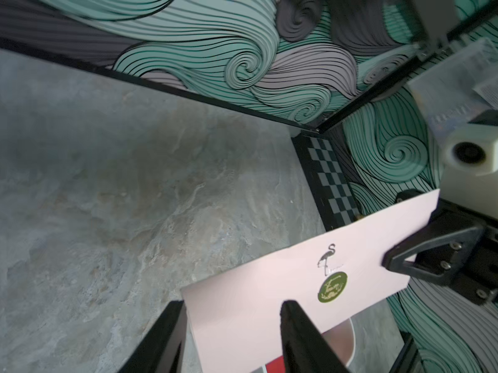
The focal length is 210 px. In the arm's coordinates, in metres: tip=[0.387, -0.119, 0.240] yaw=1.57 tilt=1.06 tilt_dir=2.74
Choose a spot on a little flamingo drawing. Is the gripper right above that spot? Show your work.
Little flamingo drawing: at (329, 256)
Going straight down, the gripper lands at: (199, 307)
Error right in the image ≈ 0.094 m
Error up in the image ≈ 0.031 m
Image right, in the arm's axes = (cos(yaw), sin(yaw)) = (cos(1.57), sin(1.57)) = (0.001, 1.000)
Image up, in the arm's axes = (-sin(yaw), cos(yaw)) = (-1.000, 0.001)
Move = error right · image right + error up · image up = 0.094 · (0.001, 1.000) + 0.031 · (-1.000, 0.001) = (-0.031, 0.094) m
New position = tip + move = (0.387, -0.119) + (-0.031, 0.094) = (0.356, -0.025) m
Distance to move = √((-0.031)² + 0.094²) = 0.099 m
Lined up (within 0.02 m)? 0.099 ≥ 0.02, so no
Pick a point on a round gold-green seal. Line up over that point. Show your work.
Round gold-green seal: at (332, 287)
Going straight down, the gripper lands at: (199, 307)
Error right in the image ≈ 0.119 m
Error up in the image ≈ 0.013 m
Image right, in the arm's axes = (cos(yaw), sin(yaw)) = (cos(1.57), sin(1.57)) = (0.001, 1.000)
Image up, in the arm's axes = (-sin(yaw), cos(yaw)) = (-1.000, 0.001)
Move = error right · image right + error up · image up = 0.119 · (0.001, 1.000) + 0.013 · (-1.000, 0.001) = (-0.013, 0.119) m
New position = tip + move = (0.387, -0.119) + (-0.013, 0.119) = (0.374, 0.000) m
Distance to move = √((-0.013)² + 0.119²) = 0.120 m
Lined up before the move (within 0.02 m)? 0.120 ≥ 0.02, so no
